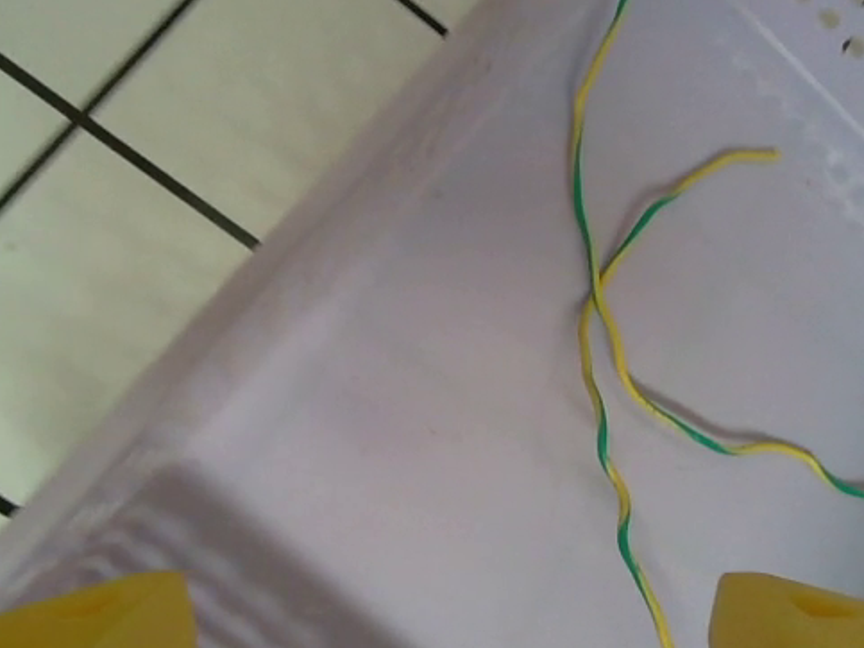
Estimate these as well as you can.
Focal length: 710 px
(1) Would the hand remain short of the lilac basket at (374, 451) following a 5cm forward move along its axis?
Solution: yes
(2) sideways move needed to align with the lilac basket at (374, 451)? Use a full sentence.
Solution: The sideways correction needed to align the end effector with the lilac basket at (374, 451) is 2.3cm to the left.
